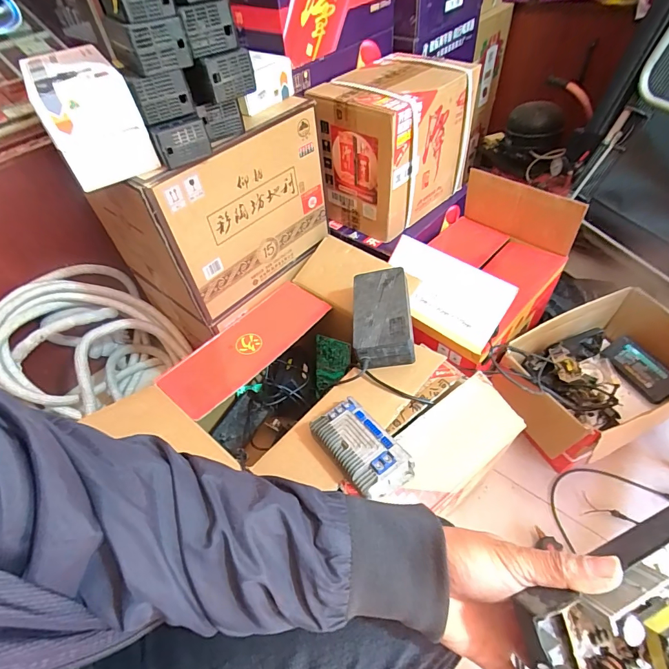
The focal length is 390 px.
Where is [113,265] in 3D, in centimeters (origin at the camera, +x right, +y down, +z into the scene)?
(-56.9, -17.9, 101.4)

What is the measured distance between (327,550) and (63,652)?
6.32 inches

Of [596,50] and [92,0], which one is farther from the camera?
[596,50]

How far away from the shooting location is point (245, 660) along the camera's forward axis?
32.0cm

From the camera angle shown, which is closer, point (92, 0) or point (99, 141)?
point (99, 141)

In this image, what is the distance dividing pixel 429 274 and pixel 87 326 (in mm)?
795

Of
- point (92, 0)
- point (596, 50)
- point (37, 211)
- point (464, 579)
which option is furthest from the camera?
point (596, 50)

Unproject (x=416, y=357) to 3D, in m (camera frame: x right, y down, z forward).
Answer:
(0.153, 0.043, 0.732)

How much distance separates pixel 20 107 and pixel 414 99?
0.767 metres

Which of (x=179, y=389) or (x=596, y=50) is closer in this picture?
(x=179, y=389)

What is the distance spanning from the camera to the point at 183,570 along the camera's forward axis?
9.99 inches

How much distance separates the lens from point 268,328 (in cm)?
85.4

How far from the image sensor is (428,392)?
679 millimetres

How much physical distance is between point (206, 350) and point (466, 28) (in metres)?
1.051

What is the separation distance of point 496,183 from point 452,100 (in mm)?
214

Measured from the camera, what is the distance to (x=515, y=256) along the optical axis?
0.925 metres

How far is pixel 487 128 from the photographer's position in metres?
1.513

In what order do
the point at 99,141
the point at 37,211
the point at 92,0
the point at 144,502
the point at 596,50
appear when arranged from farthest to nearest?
1. the point at 596,50
2. the point at 37,211
3. the point at 92,0
4. the point at 99,141
5. the point at 144,502

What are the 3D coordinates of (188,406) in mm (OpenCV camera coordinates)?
(-284, 140, 765)

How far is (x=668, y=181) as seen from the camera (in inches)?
35.40

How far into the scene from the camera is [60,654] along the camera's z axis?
8.74 inches

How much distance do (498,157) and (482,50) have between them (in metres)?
0.335

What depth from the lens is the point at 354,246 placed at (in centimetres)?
93.5
